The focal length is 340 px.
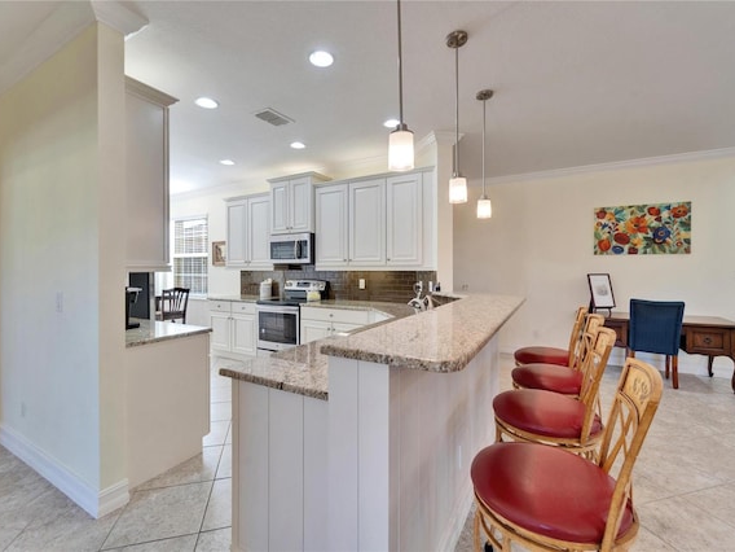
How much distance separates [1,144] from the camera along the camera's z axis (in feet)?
8.26

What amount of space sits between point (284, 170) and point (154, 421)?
3.91 metres

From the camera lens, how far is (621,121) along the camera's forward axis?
3.28 metres

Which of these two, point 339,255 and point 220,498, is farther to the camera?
point 339,255

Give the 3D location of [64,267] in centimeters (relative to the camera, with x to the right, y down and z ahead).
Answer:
(-178, -5, 199)

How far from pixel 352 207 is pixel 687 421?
3.90 m

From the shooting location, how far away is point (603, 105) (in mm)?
2974

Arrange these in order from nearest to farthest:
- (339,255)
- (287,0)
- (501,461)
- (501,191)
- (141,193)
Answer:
1. (501,461)
2. (287,0)
3. (141,193)
4. (339,255)
5. (501,191)

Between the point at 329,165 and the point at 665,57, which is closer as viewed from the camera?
the point at 665,57

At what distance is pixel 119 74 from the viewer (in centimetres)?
187

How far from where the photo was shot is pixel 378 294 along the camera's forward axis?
466cm

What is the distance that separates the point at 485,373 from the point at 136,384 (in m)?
2.24

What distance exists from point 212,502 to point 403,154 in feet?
7.10

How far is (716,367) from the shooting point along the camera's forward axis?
4135 millimetres

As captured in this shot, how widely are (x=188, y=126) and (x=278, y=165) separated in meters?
1.49

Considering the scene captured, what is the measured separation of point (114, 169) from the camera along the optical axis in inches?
73.1

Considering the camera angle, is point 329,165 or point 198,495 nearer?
point 198,495

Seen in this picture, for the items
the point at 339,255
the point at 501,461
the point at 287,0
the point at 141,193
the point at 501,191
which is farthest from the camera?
the point at 501,191

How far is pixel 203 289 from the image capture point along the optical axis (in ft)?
21.4

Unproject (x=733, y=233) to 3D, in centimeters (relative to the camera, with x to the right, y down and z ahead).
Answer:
(429, -49, 402)

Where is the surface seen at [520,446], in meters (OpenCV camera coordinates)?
(0.53, 0.59, 1.19)

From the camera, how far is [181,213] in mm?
6695

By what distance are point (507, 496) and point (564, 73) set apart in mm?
2801
